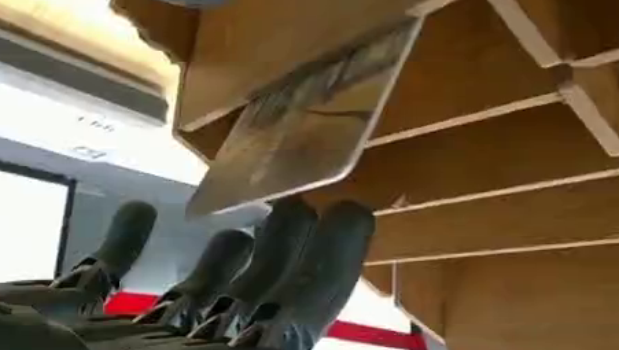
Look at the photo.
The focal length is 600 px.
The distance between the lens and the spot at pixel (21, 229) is 292 cm.
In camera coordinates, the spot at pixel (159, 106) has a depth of 33 cm.
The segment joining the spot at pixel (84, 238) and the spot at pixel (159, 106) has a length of 303 cm.
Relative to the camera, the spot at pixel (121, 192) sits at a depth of 316 cm.
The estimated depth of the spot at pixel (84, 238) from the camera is 311 cm.
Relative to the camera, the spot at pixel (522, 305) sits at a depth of 21 cm.
